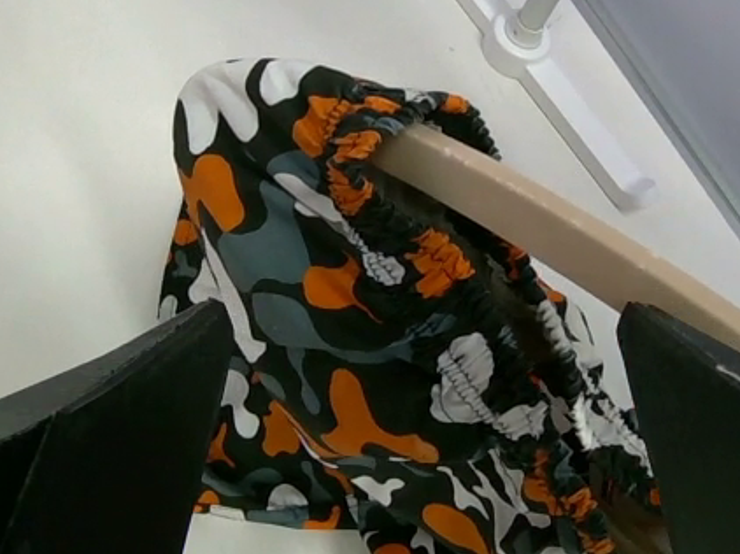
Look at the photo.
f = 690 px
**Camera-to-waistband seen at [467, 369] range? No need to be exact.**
8 inches

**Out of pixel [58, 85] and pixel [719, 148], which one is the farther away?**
pixel [719, 148]

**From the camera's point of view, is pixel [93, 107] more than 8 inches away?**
yes

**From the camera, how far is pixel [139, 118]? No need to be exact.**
20 inches

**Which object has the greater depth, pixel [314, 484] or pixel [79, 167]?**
pixel [79, 167]

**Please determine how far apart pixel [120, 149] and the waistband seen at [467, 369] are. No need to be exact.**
15 inches

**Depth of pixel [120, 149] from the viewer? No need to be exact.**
19 inches

